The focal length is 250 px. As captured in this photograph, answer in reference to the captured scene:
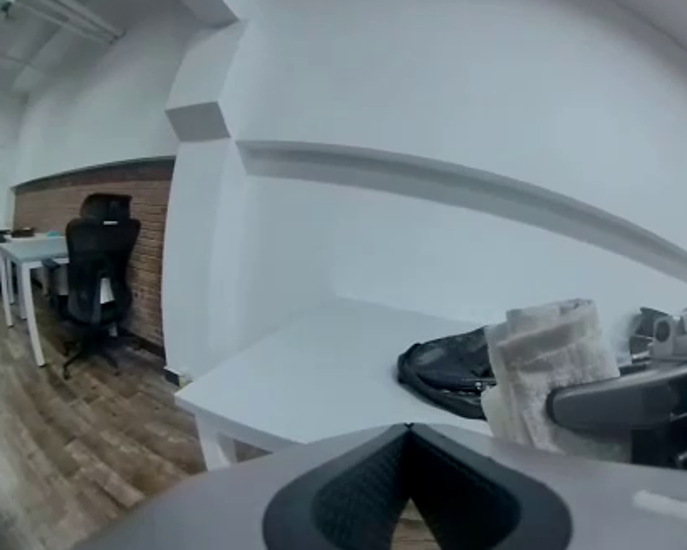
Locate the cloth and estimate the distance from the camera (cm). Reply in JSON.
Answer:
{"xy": [552, 366], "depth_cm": 11.5}

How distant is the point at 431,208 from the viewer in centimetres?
121.0

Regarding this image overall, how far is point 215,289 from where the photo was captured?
1404 mm

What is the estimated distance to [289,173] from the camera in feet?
4.603

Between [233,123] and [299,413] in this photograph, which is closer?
[299,413]

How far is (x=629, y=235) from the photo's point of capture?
87.8 cm

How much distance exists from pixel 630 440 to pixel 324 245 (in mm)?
1358

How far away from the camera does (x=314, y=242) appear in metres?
1.391

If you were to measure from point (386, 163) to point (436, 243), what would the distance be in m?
0.487

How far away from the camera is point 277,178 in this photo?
4.673ft

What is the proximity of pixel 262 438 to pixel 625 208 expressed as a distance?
67.88 inches

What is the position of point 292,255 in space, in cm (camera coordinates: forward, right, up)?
(143.1, -28.0, 10.6)

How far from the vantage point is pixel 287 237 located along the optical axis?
1.432m

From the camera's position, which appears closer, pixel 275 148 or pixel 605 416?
pixel 605 416

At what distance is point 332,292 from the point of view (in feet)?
4.539

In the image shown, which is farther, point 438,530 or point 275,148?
point 275,148

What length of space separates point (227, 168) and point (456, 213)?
120.6cm

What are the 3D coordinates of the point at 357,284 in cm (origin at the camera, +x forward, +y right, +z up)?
(134.3, 7.3, -4.8)
